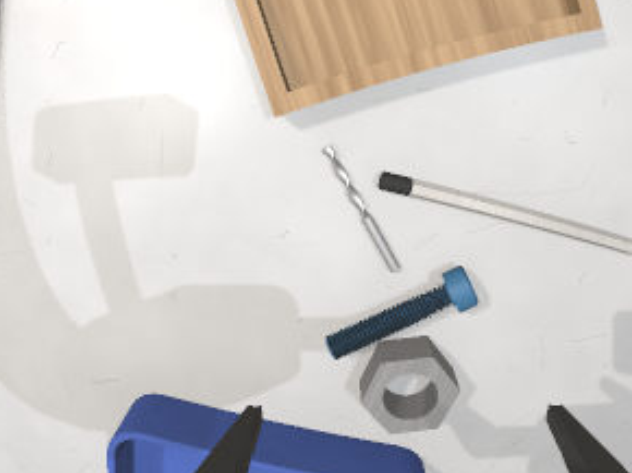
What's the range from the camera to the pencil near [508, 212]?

211 millimetres

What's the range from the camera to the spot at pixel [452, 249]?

225 millimetres

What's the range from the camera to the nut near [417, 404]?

237 millimetres

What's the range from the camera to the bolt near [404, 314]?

221 millimetres

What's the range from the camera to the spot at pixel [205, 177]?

223 millimetres

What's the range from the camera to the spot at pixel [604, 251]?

219 millimetres

